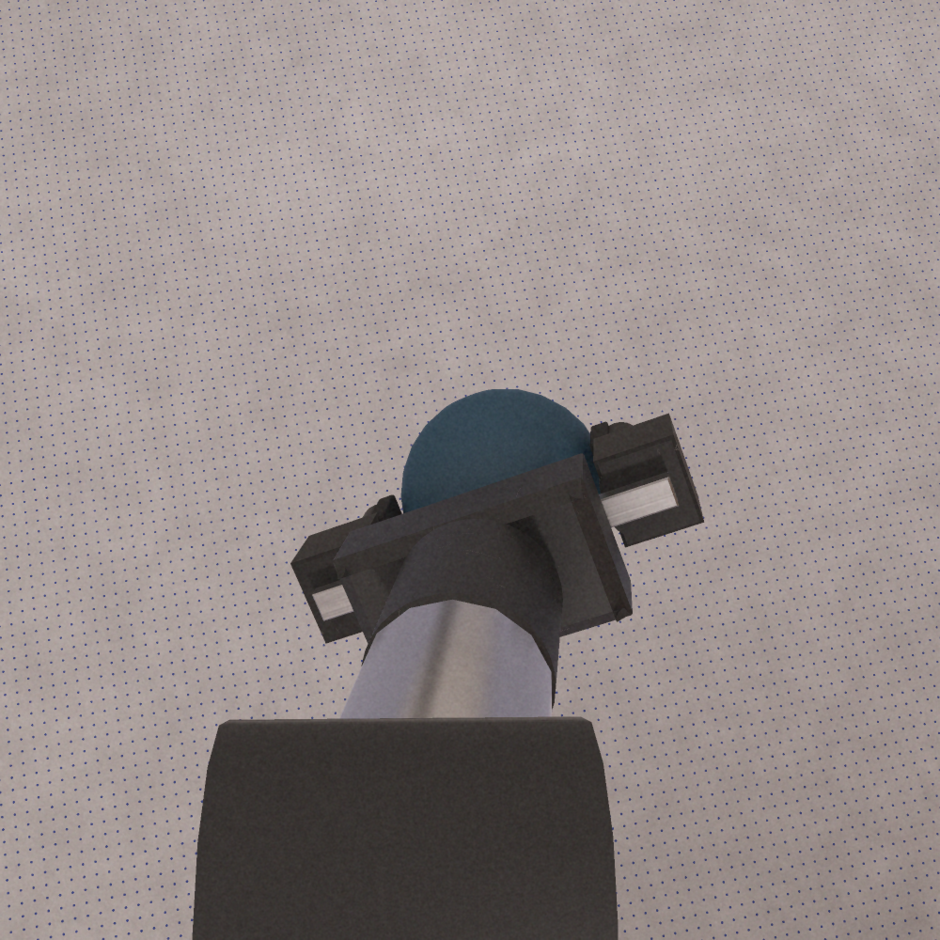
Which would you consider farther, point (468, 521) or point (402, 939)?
point (468, 521)

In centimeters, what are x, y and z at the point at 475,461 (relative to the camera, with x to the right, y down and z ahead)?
(0.2, -0.3, 36.7)

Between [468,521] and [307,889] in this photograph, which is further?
[468,521]

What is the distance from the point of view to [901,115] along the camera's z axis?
159.7 centimetres

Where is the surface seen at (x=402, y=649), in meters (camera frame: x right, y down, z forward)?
(-0.013, 0.035, 0.240)

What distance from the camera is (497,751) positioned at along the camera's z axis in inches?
7.42

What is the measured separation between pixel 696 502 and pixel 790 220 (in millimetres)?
1274

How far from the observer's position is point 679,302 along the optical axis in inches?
58.32

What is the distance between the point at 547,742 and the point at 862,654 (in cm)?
123.0

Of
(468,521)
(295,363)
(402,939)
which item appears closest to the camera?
(402,939)

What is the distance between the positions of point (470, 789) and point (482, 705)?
3.8cm

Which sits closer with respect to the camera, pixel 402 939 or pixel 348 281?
pixel 402 939

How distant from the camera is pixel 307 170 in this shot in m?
1.52

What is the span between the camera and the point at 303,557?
361 millimetres

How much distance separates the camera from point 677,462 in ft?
1.11

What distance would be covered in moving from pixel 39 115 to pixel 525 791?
5.012 feet

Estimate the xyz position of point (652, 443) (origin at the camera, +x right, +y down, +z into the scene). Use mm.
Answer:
(50, -7, 339)

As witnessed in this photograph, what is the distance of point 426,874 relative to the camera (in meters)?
0.17

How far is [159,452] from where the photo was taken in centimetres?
137.8

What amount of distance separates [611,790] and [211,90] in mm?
974

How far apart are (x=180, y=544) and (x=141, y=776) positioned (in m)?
0.25

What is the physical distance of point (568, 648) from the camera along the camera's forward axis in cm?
132.4

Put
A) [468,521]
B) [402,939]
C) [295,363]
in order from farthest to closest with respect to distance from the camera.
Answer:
1. [295,363]
2. [468,521]
3. [402,939]
